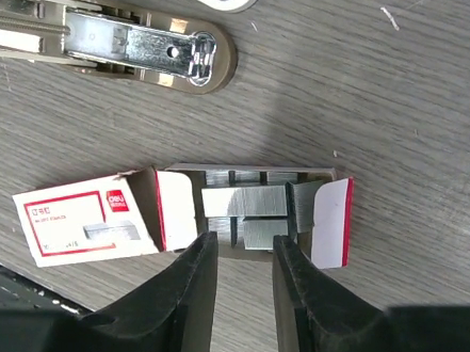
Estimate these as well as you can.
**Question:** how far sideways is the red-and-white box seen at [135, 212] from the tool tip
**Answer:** Left 4.5 cm.

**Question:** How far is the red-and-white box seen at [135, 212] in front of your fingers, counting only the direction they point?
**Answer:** 2.2 cm.

